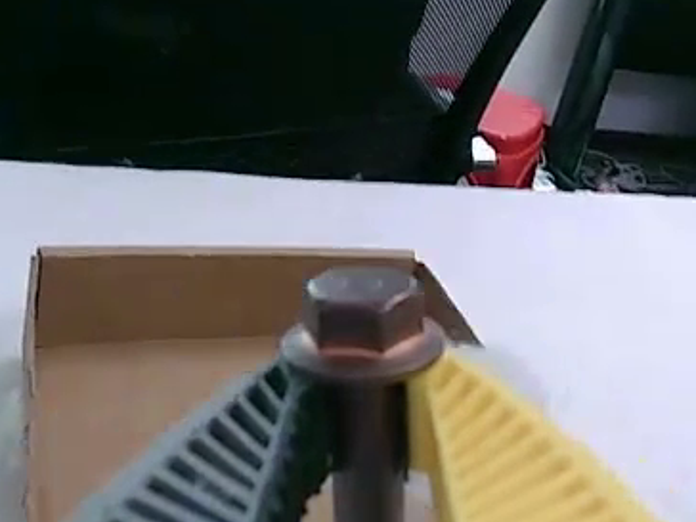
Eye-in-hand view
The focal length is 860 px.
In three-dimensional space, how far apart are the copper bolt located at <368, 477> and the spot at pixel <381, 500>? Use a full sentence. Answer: In the real scene, the copper bolt located at <368, 477> and the spot at pixel <381, 500> are separated by 0.4 centimetres, point to point.
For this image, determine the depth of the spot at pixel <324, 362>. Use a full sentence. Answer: By my estimate, the spot at pixel <324, 362> is 11.1 centimetres from the camera.
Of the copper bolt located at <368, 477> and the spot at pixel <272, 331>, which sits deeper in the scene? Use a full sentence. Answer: Given the copper bolt located at <368, 477> and the spot at pixel <272, 331>, the farther one from the lens is the spot at pixel <272, 331>.
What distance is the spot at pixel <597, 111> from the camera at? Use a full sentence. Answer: The distance from the camera to the spot at pixel <597, 111> comes out to 194.5 centimetres.
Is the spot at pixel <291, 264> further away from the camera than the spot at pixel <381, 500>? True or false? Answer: true
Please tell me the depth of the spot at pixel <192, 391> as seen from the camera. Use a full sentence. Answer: The spot at pixel <192, 391> appears at a camera distance of 32.8 centimetres.
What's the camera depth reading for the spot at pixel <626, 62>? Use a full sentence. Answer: The spot at pixel <626, 62> lies at roughly 193.8 centimetres from the camera.
